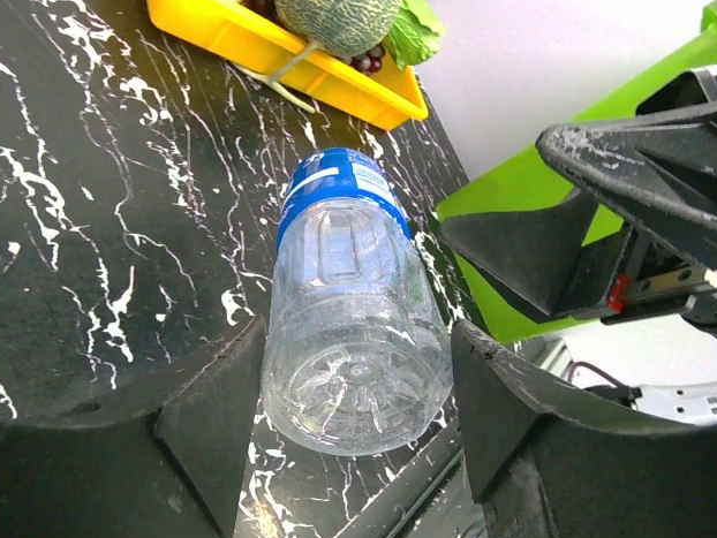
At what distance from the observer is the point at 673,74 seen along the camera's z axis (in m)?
0.459

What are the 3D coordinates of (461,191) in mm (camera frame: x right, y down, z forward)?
(146, -109, 637)

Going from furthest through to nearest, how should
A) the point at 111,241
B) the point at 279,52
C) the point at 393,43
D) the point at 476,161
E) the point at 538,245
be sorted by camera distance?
the point at 476,161 > the point at 393,43 > the point at 279,52 > the point at 111,241 > the point at 538,245

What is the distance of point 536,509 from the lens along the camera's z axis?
2.94 inches

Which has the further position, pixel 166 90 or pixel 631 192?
pixel 166 90

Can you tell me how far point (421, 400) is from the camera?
14.0cm

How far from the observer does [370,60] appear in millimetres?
599

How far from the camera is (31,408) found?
0.232 metres

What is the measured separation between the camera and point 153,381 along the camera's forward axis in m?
0.091

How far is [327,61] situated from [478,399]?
1.433 feet

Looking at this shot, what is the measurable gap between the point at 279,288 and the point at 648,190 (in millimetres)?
133

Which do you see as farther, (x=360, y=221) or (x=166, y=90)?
(x=166, y=90)

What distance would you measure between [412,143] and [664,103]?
45.9 centimetres

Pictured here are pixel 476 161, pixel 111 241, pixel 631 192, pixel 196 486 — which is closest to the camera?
pixel 196 486

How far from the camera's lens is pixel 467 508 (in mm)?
449

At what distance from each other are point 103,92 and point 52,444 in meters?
0.363

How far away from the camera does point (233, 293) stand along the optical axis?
1.151 feet

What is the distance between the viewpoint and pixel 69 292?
0.875ft

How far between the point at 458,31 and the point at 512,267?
2.478 feet

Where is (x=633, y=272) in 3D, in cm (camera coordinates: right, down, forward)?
(13.7, 0.2, 22.2)

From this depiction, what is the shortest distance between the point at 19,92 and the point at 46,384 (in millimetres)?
192

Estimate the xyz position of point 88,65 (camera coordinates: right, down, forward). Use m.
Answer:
(-0.204, -0.154, 0.337)

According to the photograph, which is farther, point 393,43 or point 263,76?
point 393,43
